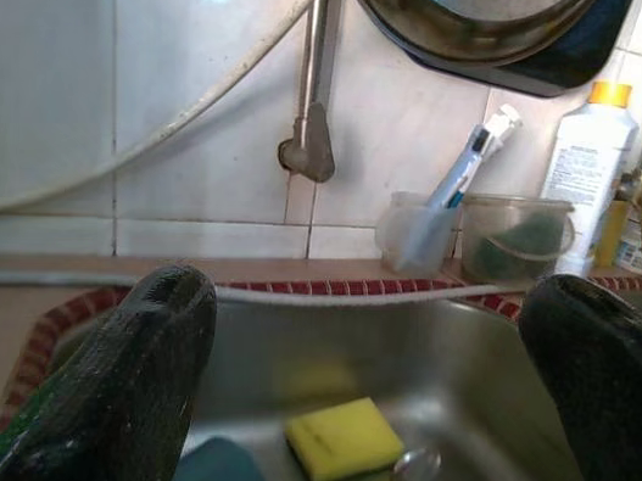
### How far is it from the spot at (300, 5) over to the spoon seen at (413, 470)?
Approx. 40.5 cm.

### How far is it from the spot at (612, 32) over to the yellow sponge seen at (341, 440)?
Approx. 50.7 cm.

### How far is it from the spot at (618, 174) over to the spot at (62, 402)?
Approx. 59.2 cm.

### How far is it from the spot at (442, 266) over to the spot at (297, 139)?
Approx. 21.2 cm.

### Quick one: how much further out is the spot at (618, 174) than the spoon seen at (413, 470)?
Approx. 8.0 cm.

### State how much farther from the camera the spot at (300, 5) is than the spot at (551, 285).
Approx. 26.8 cm.

### At what distance from the camera does the spot at (62, 402) appear?
Approx. 6.0 cm.

### Quick one: the spot at (297, 139) or the spot at (442, 266), which is farther out from the camera?
The spot at (442, 266).

